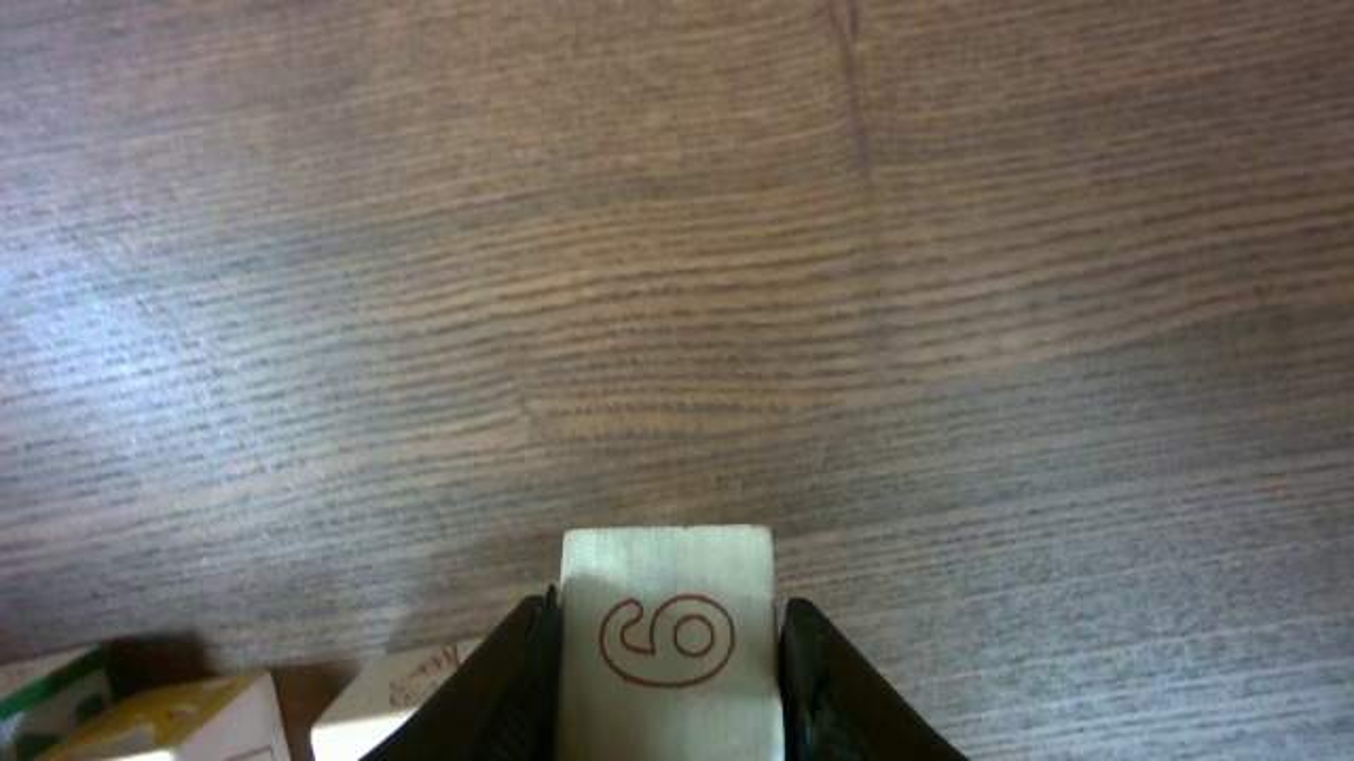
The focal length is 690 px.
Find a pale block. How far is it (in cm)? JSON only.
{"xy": [669, 696], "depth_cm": 8.9}
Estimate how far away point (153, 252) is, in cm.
13.7
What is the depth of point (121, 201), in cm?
13.7
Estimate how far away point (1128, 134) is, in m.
0.140
